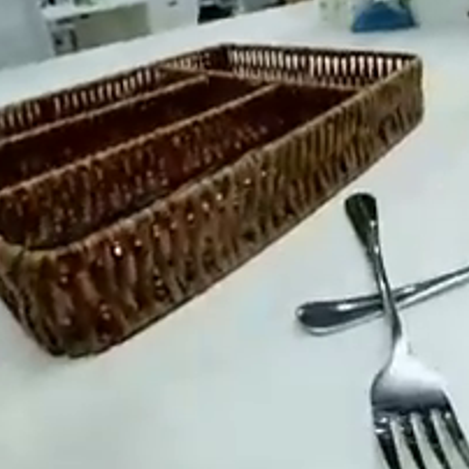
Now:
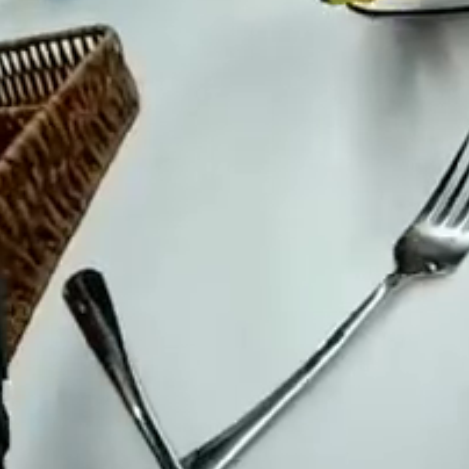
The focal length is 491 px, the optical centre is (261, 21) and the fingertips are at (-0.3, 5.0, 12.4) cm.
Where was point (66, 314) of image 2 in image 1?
[342, 213]
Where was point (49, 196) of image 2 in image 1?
[355, 144]
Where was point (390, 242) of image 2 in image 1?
out of view
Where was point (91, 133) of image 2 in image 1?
[388, 120]
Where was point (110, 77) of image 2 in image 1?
[411, 89]
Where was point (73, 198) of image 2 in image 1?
[366, 153]
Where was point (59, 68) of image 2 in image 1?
[370, 75]
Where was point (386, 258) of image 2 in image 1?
out of view
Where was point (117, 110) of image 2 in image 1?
[408, 113]
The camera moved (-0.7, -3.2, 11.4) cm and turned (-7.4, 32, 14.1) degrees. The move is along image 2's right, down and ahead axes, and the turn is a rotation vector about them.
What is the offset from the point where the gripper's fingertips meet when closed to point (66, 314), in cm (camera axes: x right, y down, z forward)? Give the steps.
Match in image 1: (342, 213)
Lens distortion: too large to triangulate
Depth ~ 15.3 cm
Right of the camera ~ -7.5 cm
Down from the camera ~ 11.2 cm
Offset = (right, down, depth) - fingertips = (-7.5, 11.2, 15.3) - (-0.3, 5.0, 12.4) = (-7.2, 6.2, 2.9) cm
If I closed now, would that point be between the fingertips? no
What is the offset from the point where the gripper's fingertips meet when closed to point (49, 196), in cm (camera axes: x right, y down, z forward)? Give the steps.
Match in image 1: (355, 144)
Lens distortion: too large to triangulate
Depth ~ 19.0 cm
Right of the camera ~ -9.2 cm
Down from the camera ~ 7.6 cm
Offset = (right, down, depth) - fingertips = (-9.2, 7.6, 19.0) - (-0.3, 5.0, 12.4) = (-8.9, 2.6, 6.6) cm
If I closed now, would that point be between the fingertips? no
